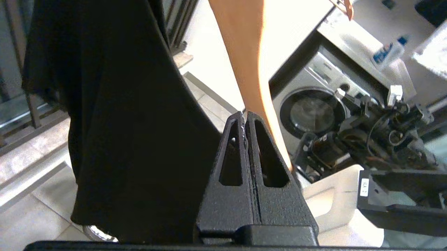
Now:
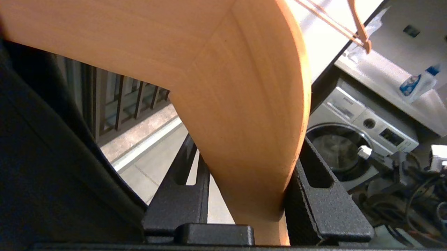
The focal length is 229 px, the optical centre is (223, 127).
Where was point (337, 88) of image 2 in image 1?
[318, 53]
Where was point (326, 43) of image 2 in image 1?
[311, 9]
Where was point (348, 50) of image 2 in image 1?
[331, 17]
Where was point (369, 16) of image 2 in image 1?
out of view
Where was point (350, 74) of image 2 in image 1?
[331, 41]
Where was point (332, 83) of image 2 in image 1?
[314, 49]
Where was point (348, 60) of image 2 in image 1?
[330, 28]
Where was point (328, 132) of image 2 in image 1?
[308, 97]
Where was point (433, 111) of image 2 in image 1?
[400, 80]
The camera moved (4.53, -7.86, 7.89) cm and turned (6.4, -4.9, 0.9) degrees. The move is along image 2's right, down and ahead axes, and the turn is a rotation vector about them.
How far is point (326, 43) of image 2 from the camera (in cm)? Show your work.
Same point in image 1: (311, 9)
Lens distortion: small
With the camera's turn undone = (311, 9) rotated by (-6.4, 4.9, -0.9) degrees = (327, 35)
Parallax in y = 35 - 43 = -8 px, too small to triangulate
Depth by eye ≈ 114.2 cm
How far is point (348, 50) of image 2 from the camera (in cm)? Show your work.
Same point in image 1: (331, 17)
Lens distortion: small
With the camera's turn undone = (331, 17) rotated by (-6.4, 4.9, -0.9) degrees = (349, 41)
Parallax in y = 41 - 50 = -9 px, too small to triangulate
Depth by eye ≈ 126.0 cm
